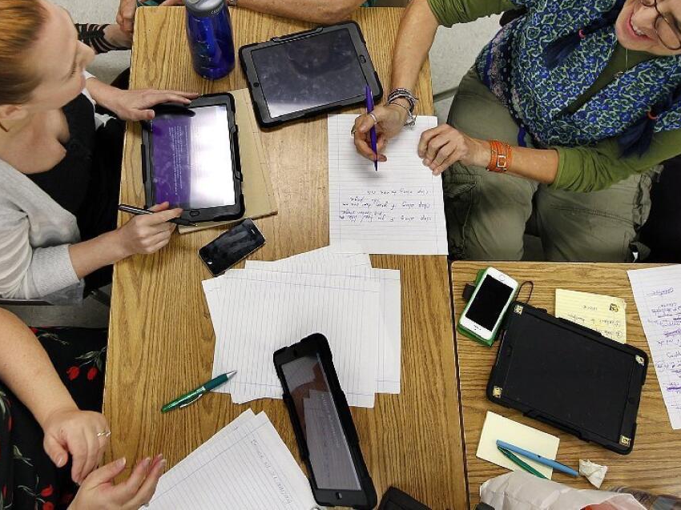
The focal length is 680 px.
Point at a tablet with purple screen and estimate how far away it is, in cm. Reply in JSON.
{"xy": [194, 158], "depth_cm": 121.7}
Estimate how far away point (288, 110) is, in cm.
125.7
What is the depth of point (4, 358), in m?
1.168
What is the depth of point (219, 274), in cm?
115.5
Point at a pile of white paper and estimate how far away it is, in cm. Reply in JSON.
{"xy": [305, 312], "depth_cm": 113.2}
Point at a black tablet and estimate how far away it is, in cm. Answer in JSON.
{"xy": [568, 376], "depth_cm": 109.9}
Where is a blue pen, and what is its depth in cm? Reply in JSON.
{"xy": [371, 108], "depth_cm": 122.5}
